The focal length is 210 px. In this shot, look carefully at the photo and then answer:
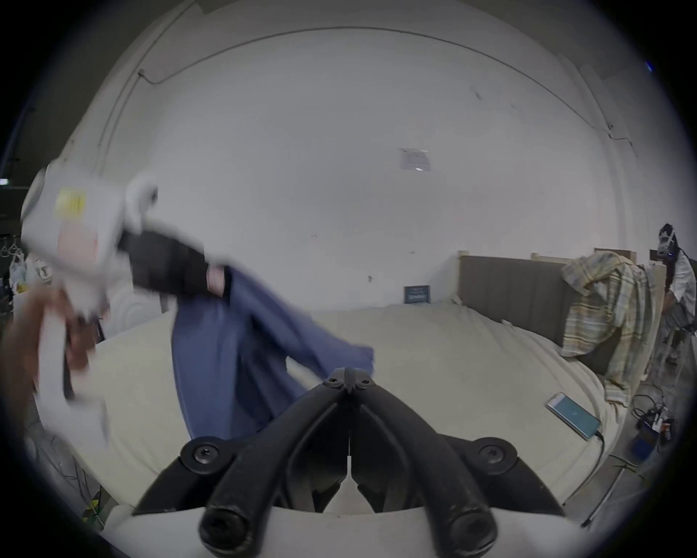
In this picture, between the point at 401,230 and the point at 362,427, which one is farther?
the point at 401,230

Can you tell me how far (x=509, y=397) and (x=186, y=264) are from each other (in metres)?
0.633

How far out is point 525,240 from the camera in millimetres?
1244

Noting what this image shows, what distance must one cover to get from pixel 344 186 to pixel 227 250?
874 millimetres

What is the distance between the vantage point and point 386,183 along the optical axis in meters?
1.193

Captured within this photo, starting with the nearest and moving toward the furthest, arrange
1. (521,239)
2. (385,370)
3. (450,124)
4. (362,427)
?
(362,427)
(385,370)
(450,124)
(521,239)

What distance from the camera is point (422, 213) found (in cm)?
122.1

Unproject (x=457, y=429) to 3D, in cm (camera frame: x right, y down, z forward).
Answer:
(21.7, 29.8, 30.1)

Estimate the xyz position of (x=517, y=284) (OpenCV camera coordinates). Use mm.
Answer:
(690, 20, 661)

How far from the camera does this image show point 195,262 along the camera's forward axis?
0.154 m

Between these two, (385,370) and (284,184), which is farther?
(284,184)

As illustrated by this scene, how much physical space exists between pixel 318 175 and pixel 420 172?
66.1 centimetres

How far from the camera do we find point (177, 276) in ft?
0.449

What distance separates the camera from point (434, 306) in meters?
1.145

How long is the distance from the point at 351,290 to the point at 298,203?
633mm

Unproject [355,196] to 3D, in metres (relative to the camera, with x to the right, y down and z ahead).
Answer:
(0.044, -0.509, 1.202)

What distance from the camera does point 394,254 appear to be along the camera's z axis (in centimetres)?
125.2

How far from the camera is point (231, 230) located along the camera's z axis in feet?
3.973

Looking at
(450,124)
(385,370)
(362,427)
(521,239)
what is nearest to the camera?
(362,427)

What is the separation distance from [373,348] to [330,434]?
65.9 cm

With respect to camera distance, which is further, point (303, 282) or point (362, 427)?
point (303, 282)

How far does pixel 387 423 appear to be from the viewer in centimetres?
6.2

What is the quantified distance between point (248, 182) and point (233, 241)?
0.402 metres
